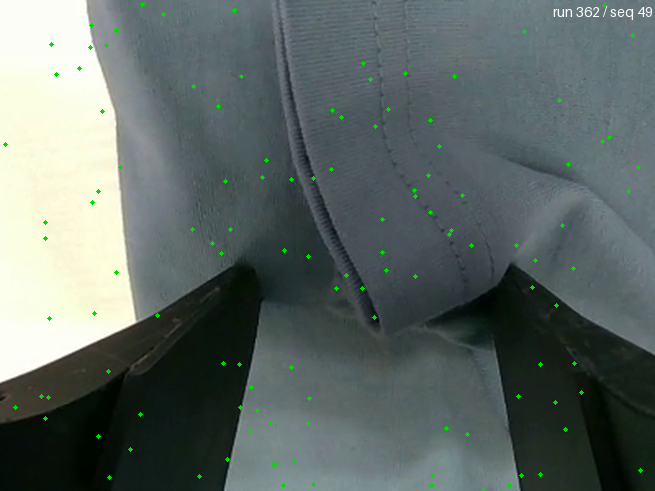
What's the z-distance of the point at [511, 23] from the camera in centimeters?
11.6
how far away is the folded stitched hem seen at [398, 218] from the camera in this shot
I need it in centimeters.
13.0
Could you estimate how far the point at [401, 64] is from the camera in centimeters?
12.0
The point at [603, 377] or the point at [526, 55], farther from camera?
point at [526, 55]
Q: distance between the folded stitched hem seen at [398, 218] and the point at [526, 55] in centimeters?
4.1
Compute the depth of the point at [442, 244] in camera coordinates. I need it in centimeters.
13.1
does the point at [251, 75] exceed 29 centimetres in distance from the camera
no
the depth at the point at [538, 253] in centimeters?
13.5
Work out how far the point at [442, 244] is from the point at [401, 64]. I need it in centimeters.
3.7
